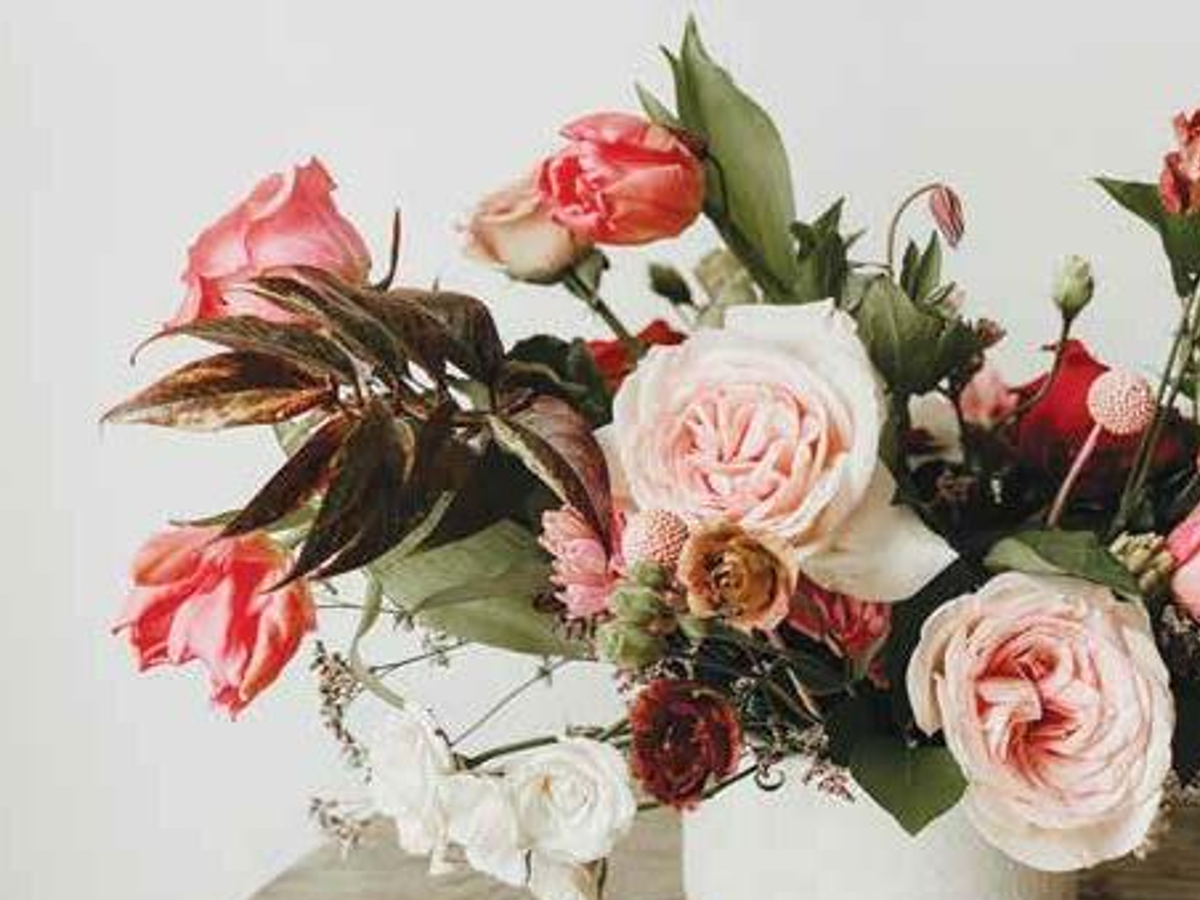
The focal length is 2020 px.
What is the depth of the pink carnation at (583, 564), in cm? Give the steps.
Endpoints: (562, 507), (598, 616)
Real size ≈ 4.5 cm
Size in the image = sqrt((598 - 562)^2 + (616 - 507)^2) = 115 px
Depth = focal length * real size / size in the image = 2020 * 4.5 / 115 = 79.0 cm
